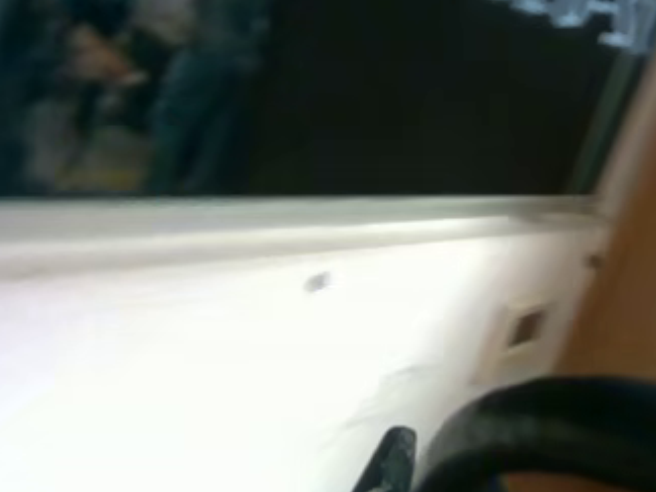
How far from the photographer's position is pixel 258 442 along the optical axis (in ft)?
2.190

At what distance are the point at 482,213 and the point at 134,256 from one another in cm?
42.1

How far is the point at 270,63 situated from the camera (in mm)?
543

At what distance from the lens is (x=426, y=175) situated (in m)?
0.702

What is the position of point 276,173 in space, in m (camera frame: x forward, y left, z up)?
(0.598, 0.043, 0.065)

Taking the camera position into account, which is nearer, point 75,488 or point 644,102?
point 75,488

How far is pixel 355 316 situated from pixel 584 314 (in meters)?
0.462

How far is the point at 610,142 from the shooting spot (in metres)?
0.873

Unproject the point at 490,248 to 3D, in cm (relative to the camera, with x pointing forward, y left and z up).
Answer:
(76.2, -19.3, -0.2)

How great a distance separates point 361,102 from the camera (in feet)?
1.993

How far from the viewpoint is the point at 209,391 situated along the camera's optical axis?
59.7cm

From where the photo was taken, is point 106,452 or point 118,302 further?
point 106,452

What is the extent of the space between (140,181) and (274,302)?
15.1cm

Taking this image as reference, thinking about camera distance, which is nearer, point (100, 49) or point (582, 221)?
point (100, 49)

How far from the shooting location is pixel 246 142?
0.567 metres

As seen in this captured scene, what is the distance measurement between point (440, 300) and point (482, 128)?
0.202 metres

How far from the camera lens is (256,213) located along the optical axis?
577 mm

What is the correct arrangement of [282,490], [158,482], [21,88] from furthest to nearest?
1. [282,490]
2. [158,482]
3. [21,88]

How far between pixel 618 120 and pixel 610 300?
26.5cm

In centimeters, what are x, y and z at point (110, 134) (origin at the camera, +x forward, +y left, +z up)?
(50.6, 15.4, 8.1)

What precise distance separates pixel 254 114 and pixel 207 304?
0.159 m

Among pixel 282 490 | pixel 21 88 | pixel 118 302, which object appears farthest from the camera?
pixel 282 490

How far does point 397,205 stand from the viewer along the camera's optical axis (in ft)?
2.259
